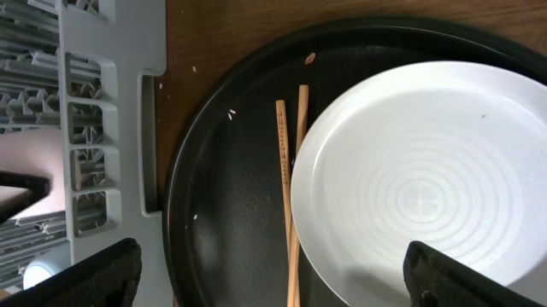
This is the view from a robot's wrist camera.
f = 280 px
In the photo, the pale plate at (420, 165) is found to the right of the gripper.
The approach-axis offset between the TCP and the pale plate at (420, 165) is one hundred four millimetres.
